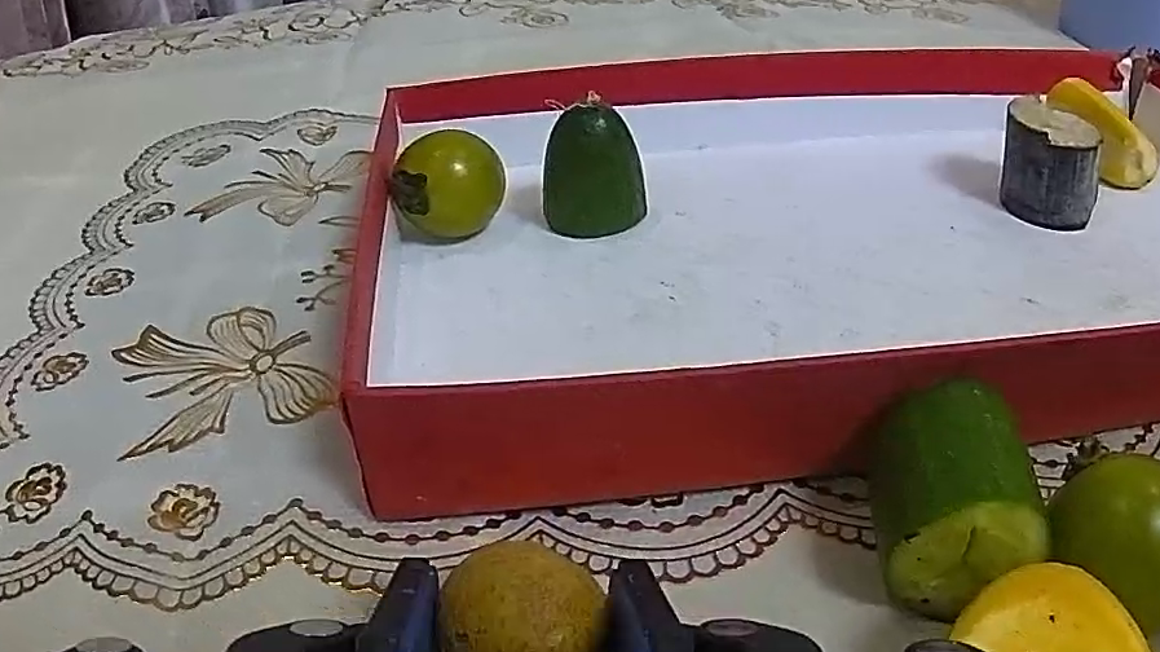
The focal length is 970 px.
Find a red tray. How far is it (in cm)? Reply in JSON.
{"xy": [483, 397], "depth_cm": 18.4}
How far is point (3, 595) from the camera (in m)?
0.190
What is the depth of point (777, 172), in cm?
33.1
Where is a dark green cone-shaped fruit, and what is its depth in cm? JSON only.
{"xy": [591, 153], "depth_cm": 28.6}
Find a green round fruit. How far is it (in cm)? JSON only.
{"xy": [1123, 520], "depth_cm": 15.0}
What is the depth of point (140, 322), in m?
0.284
